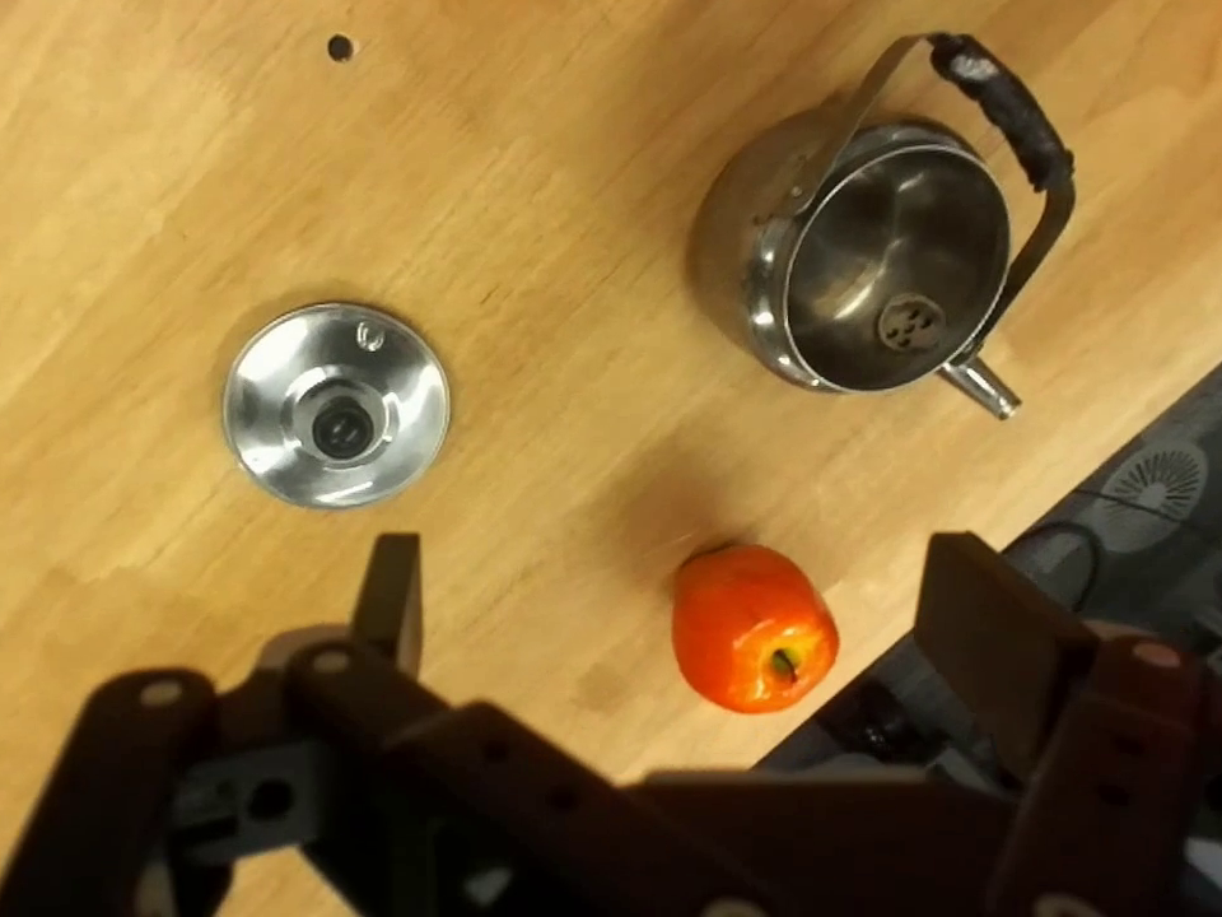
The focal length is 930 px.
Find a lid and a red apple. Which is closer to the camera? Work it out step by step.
Lid: pixel (292, 336), depth ~ 37.6 cm
Red apple: pixel (750, 631), depth ~ 42.0 cm
Compare the depths: 37.6 < 42.0
Closer to the camera: lid
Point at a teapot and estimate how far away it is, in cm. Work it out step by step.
Location: (763, 273)
Endpoints: (725, 165), (1046, 258)
Apparent size = sqrt((1046 - 725)**2 + (258 - 165)**2) = 334 px
Actual size ~ 13.4 cm
Distance = focal length * actual size / apparent size = 930 * 13.4 / 334 = 37.3 cm
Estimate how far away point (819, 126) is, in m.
0.360
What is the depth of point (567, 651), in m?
0.500
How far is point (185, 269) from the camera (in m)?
0.364
